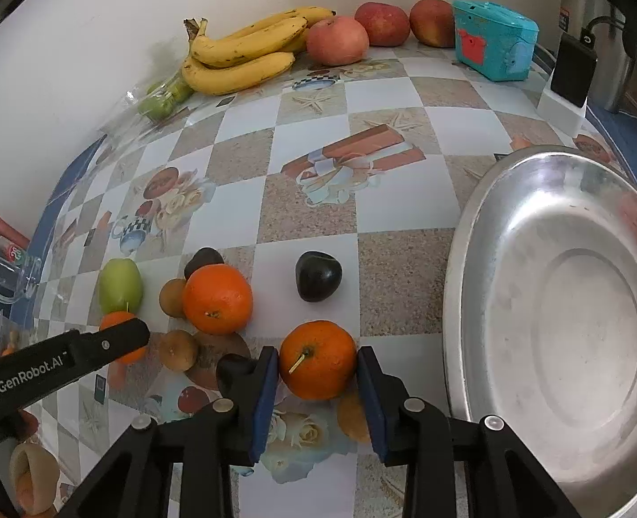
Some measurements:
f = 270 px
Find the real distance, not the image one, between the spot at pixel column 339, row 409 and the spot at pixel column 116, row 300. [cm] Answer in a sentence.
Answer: I'd say 16.9 cm.
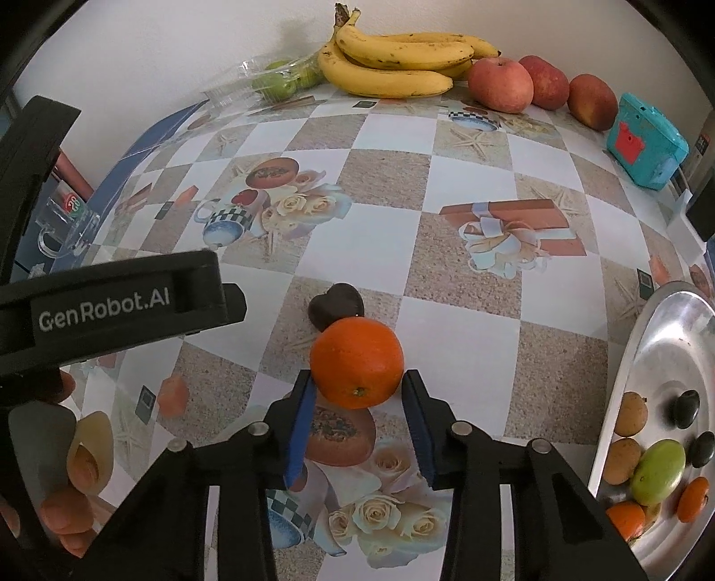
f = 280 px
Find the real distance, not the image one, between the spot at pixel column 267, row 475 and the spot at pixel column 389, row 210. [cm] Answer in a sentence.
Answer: I'd say 15.9 cm.
